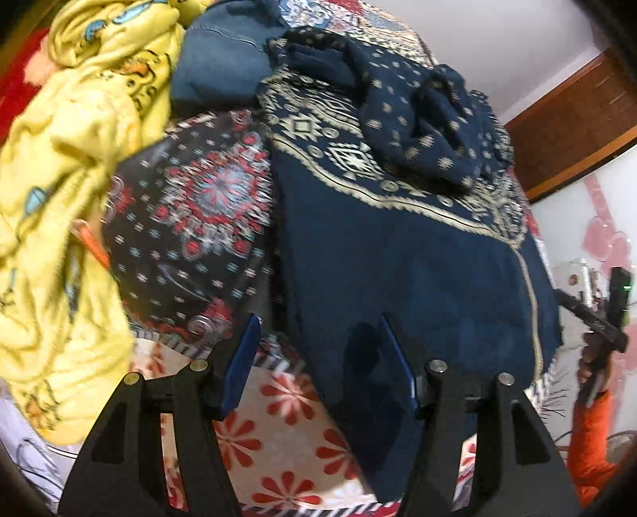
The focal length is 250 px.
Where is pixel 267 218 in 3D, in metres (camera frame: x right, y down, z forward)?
(-0.035, -0.026, 0.163)

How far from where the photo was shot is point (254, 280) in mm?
164

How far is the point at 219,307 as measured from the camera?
0.526 feet

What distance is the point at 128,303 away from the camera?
151mm

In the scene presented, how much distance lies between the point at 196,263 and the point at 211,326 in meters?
0.05

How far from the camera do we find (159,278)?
0.15 metres

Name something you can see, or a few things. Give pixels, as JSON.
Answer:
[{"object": "patchwork bedspread", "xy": [348, 16]}, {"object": "yellow printed garment", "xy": [68, 191]}, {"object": "large navy garment", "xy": [398, 255]}]

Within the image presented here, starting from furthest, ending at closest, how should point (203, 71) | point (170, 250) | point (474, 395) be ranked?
point (203, 71)
point (170, 250)
point (474, 395)

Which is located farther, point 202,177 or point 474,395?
point 202,177

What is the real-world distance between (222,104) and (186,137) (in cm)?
7.3

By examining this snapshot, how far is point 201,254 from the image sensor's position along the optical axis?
0.496 feet

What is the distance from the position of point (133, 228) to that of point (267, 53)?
0.930ft

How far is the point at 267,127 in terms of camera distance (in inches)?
6.75

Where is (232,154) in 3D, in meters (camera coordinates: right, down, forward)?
(-0.065, -0.076, 0.163)

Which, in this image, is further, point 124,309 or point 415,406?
point 124,309

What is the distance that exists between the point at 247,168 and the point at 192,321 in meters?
0.12

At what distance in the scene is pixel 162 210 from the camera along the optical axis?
14.5 centimetres

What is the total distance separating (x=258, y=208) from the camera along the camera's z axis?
0.527ft
